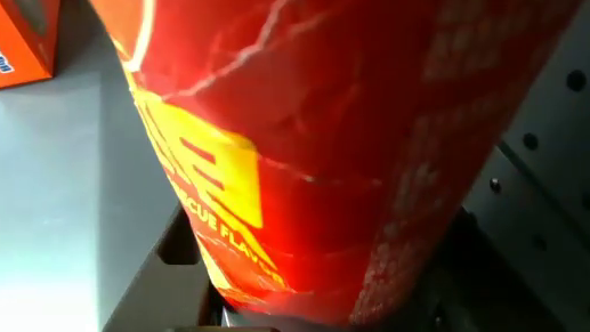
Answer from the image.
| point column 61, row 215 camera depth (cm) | 19.6 |
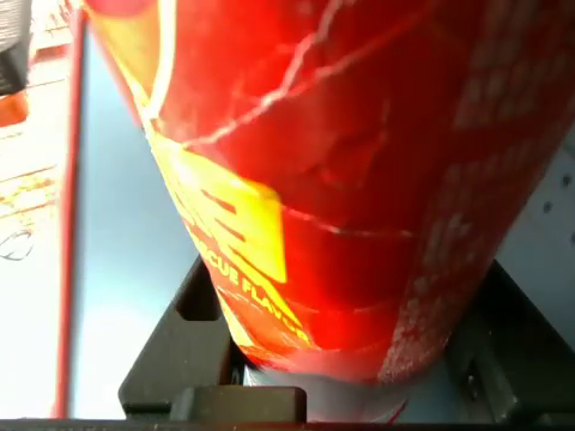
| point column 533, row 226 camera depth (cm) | 24.3 |
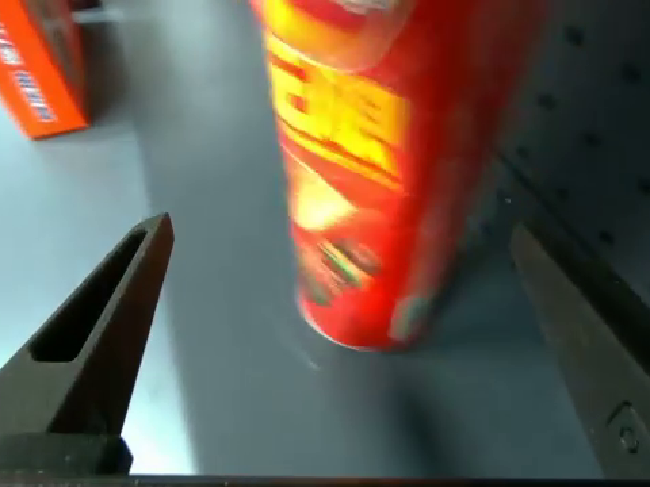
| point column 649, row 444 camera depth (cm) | 7.4 |
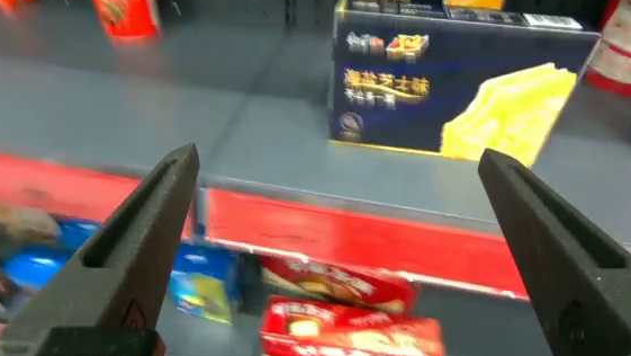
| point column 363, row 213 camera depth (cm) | 24.8 |
